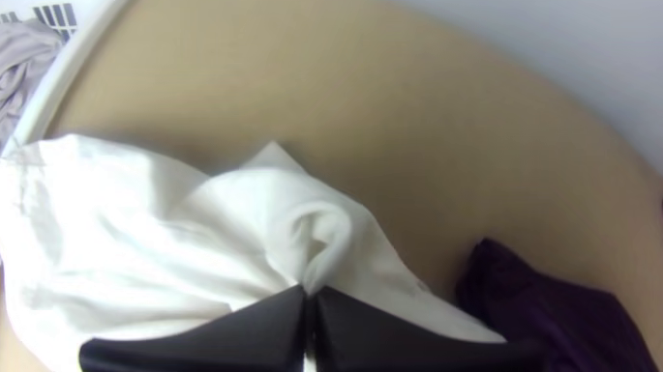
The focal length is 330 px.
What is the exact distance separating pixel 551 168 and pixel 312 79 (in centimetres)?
28.7

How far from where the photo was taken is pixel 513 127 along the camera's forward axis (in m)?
0.331

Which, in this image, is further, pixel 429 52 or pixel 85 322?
pixel 429 52

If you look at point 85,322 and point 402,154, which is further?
point 402,154

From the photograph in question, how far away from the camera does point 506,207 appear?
281 mm

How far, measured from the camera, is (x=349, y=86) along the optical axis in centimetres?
27.5

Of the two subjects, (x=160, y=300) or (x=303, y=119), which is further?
(x=303, y=119)

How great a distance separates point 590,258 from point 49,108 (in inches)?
21.96

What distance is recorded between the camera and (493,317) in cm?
22.3

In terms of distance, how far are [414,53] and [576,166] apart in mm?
263

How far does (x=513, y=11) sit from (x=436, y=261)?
44.4 centimetres

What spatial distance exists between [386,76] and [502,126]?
14.1 centimetres

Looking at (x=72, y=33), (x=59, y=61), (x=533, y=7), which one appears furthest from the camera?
(x=533, y=7)

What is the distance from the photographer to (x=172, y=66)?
0.235 m

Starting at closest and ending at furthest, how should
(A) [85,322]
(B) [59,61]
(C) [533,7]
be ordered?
(A) [85,322] → (B) [59,61] → (C) [533,7]

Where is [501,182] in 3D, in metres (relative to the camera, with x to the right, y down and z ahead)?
(0.163, -0.006, 0.291)

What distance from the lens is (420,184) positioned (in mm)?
259

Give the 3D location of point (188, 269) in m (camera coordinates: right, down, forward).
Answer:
(-0.074, 0.043, 0.158)

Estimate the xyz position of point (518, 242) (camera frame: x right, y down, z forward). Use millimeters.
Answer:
(174, 49, 272)

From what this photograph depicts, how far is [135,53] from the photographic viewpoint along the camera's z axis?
0.229m

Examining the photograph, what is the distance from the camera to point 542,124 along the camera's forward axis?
0.358 m

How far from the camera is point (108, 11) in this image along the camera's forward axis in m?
0.223

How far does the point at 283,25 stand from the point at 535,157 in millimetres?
300
